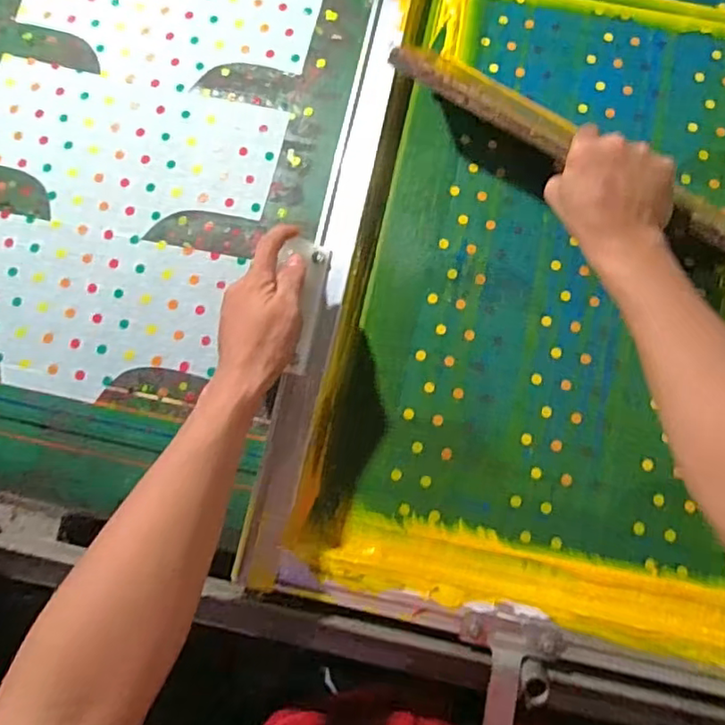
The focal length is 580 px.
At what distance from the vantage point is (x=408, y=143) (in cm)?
57.9

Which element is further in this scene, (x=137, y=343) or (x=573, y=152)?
(x=137, y=343)

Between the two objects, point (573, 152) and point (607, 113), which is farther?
point (607, 113)

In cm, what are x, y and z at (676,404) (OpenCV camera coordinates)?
(21.6, 2.8, 38.5)

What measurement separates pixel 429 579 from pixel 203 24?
2.005ft

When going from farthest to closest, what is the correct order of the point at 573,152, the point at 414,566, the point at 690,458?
the point at 414,566 → the point at 573,152 → the point at 690,458

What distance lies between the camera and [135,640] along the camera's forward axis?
1.293 feet

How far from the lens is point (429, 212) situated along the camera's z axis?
57.1cm

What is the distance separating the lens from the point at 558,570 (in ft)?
1.775

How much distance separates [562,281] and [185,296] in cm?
37.4

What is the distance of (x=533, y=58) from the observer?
57.0 cm

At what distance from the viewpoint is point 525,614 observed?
51.7 centimetres

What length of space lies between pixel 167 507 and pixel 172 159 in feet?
1.187

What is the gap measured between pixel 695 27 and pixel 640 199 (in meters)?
0.286

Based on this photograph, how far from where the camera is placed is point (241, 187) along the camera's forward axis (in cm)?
60.2

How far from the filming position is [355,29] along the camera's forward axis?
22.90 inches

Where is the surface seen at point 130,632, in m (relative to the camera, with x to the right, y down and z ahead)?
(-0.135, 0.158, 0.396)

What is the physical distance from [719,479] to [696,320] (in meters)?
0.106

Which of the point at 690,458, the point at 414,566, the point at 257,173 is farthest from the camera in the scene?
the point at 257,173

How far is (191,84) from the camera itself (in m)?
0.616

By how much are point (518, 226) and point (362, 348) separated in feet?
0.647

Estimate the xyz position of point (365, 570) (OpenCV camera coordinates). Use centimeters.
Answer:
(0.8, 17.7, 54.3)

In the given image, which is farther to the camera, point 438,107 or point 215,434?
point 438,107
